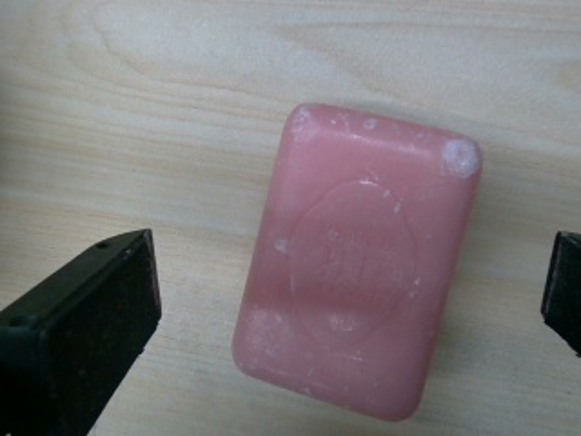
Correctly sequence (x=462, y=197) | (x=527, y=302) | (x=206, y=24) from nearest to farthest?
(x=462, y=197) < (x=527, y=302) < (x=206, y=24)

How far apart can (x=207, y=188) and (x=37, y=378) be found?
0.09 m

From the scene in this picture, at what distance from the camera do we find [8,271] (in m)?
0.16

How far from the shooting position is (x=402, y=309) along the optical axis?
0.322ft

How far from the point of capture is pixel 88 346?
0.07 metres

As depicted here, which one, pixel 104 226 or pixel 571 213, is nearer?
pixel 571 213

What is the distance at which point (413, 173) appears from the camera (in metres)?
0.10

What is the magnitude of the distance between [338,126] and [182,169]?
6.4cm

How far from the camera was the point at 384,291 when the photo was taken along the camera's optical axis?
0.325 ft

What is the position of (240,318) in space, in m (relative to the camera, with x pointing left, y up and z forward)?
(0.014, -0.028, 0.110)

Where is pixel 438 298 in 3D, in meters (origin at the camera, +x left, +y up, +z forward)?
(-0.037, -0.020, 0.097)

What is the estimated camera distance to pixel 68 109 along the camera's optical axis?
0.15m

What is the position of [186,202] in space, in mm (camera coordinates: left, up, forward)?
(36, 5, 140)

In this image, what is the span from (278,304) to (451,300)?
56mm

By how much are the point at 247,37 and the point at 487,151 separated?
0.09 m

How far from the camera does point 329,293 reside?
0.335 feet

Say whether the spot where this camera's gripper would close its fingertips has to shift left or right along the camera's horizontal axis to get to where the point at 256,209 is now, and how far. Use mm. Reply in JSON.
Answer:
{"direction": "left", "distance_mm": 27}

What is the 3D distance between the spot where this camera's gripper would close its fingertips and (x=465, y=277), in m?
0.04

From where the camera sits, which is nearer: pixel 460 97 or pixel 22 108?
pixel 460 97

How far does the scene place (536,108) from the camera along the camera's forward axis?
0.12 metres

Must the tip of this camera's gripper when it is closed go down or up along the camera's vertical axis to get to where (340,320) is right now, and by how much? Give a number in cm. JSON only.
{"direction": "down", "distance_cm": 2.0}

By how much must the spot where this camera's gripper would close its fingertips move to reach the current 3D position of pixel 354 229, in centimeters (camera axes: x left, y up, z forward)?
(-0.1, 0.3, -1.1)

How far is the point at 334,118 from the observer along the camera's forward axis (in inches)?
4.03

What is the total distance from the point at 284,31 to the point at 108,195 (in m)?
0.09

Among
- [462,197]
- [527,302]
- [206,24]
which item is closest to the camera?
[462,197]
